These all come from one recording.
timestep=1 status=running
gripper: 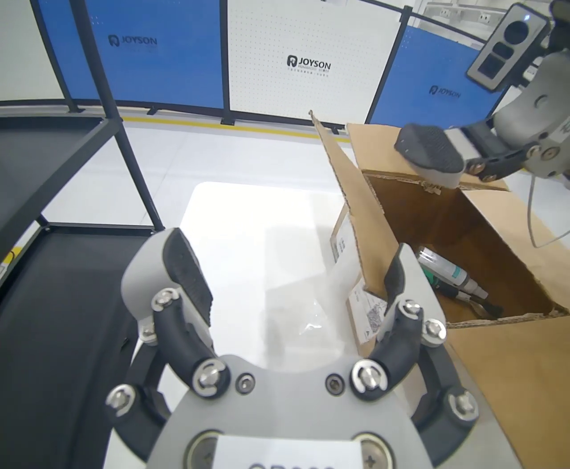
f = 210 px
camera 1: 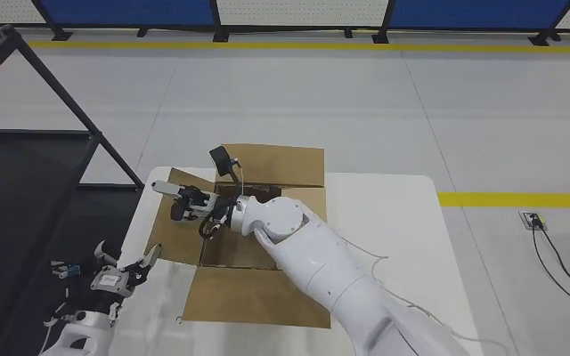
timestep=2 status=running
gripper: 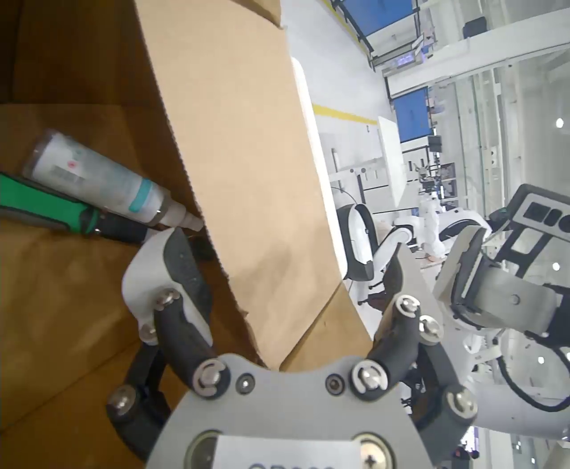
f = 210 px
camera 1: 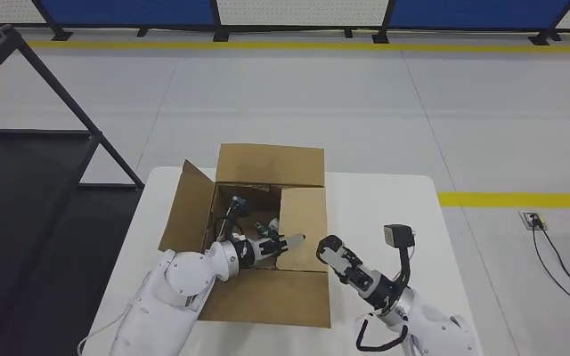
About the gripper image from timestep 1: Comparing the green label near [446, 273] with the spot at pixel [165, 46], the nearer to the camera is the green label near [446, 273].
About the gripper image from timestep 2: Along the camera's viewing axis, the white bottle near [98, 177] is 0.150m out.
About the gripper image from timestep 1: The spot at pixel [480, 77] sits 0.173m from the camera.
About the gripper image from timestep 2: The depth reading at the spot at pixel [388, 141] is 1.427m.
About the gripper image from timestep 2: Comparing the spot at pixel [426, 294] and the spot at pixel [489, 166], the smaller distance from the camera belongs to the spot at pixel [426, 294].
